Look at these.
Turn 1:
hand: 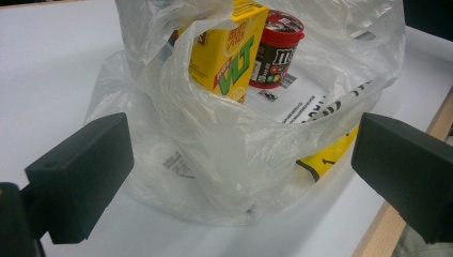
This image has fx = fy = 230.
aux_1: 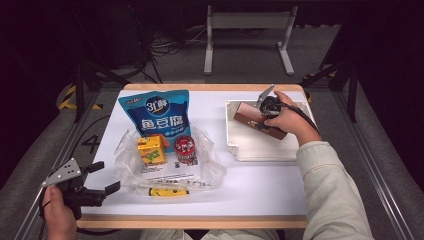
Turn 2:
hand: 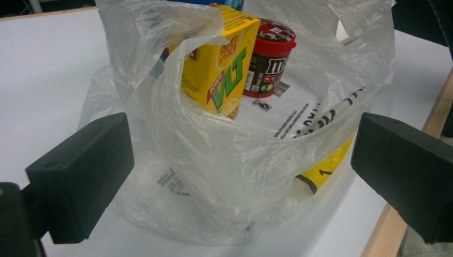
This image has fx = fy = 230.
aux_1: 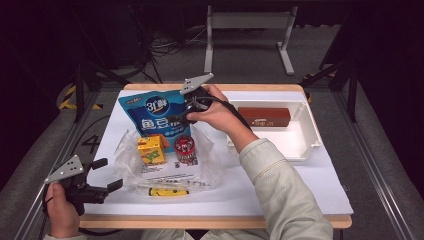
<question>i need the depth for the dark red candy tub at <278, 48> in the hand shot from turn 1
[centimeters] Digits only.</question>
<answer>25.5</answer>
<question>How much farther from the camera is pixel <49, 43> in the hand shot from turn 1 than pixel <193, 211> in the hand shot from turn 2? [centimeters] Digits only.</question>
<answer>11.5</answer>
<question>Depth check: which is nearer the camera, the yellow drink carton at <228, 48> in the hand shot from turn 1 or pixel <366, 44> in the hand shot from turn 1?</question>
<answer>yellow drink carton at <228, 48> in the hand shot from turn 1</answer>
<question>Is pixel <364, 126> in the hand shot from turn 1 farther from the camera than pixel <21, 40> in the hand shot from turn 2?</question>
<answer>No</answer>
